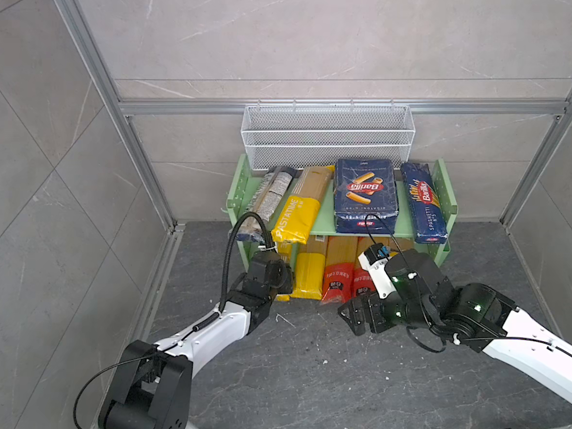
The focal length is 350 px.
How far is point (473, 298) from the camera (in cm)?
48.1
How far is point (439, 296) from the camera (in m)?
0.504
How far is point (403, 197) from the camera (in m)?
0.908
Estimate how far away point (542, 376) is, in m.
0.450
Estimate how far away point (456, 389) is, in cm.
86.9
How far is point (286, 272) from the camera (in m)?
0.813
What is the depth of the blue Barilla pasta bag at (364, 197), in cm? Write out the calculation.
Edge pixels: (332, 197), (397, 197)
True size ≈ 14.7 cm
Size in pixels = 397 − 332 = 65 px
Distance = focal length × true size ÷ size in pixels = 350 × 14.7 ÷ 65 = 79.2 cm
